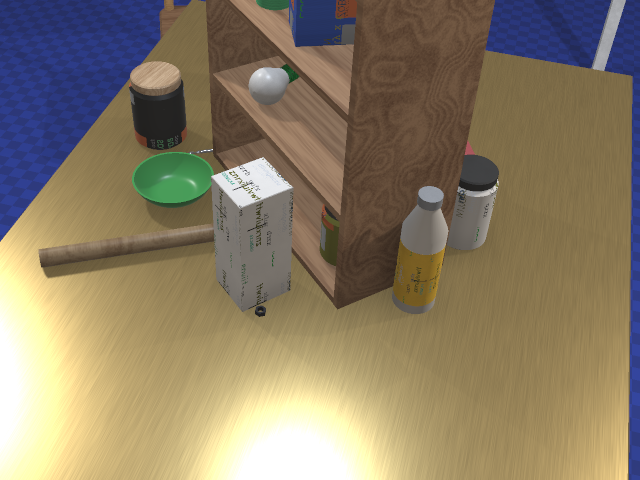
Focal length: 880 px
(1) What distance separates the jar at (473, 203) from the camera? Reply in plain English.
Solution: The jar at (473, 203) sits about 116.1cm away.
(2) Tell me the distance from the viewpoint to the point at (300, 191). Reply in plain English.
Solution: About 128.9cm.
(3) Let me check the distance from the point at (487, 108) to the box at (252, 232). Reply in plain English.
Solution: Estimated: 61.4cm.
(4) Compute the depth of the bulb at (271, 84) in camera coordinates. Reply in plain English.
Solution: 116.1cm.
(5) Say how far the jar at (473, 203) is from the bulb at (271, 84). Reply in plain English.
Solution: My estimate is 31.1cm.
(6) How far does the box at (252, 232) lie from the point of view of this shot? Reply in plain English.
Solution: Approximately 104.1cm.
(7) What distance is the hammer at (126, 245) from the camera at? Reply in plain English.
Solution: Maybe 117.4cm.
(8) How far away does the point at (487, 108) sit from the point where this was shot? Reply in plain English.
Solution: Somewhere near 148.7cm.
